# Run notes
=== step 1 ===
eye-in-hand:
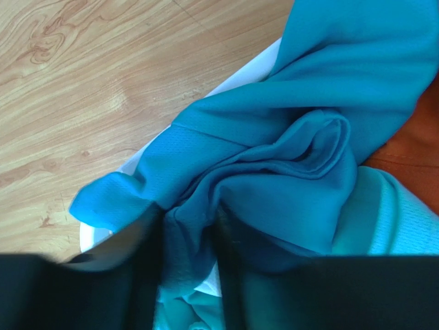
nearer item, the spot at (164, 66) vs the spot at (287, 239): spot at (287, 239)
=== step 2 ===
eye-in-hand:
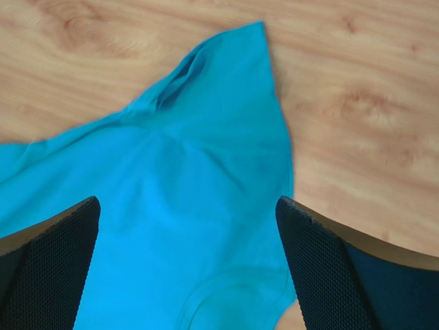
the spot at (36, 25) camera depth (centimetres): 31
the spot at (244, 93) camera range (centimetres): 29
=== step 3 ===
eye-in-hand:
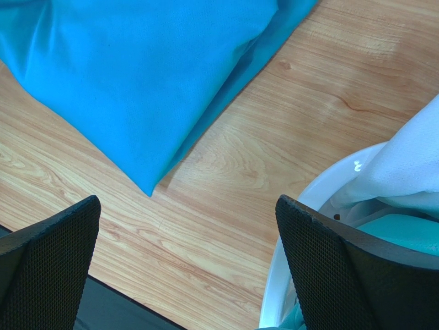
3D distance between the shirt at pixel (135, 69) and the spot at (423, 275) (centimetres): 25
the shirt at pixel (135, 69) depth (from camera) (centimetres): 25
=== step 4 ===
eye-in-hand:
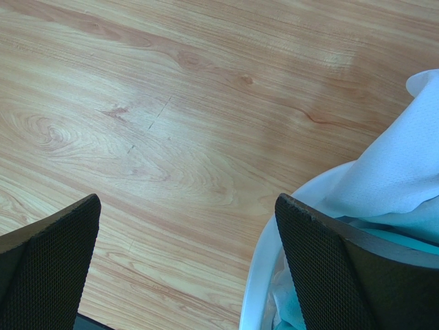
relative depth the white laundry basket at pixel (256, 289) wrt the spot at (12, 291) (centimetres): 9
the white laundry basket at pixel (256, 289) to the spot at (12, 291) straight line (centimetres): 12
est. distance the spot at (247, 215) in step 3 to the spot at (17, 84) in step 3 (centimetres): 27
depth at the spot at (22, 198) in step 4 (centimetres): 27
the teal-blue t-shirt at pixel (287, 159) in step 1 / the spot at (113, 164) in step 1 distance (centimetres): 19
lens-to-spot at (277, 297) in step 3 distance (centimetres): 18
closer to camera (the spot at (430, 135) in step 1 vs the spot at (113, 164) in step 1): spot at (430, 135) in step 1
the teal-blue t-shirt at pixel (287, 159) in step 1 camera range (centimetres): 14
